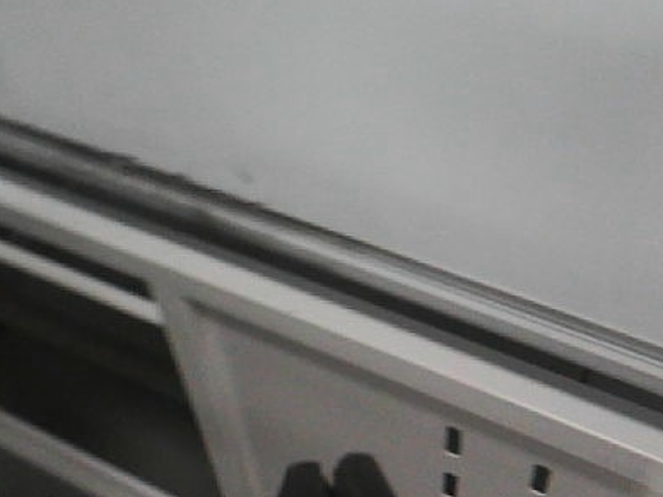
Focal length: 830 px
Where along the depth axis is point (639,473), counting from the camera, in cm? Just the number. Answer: 30.1
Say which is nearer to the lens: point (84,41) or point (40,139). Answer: point (84,41)
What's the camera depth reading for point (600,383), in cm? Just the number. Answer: 28.2
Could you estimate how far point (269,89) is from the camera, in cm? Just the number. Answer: 26.5
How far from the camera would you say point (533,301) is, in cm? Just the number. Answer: 27.0
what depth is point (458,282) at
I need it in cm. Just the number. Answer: 28.2
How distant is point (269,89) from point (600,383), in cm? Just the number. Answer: 14.7
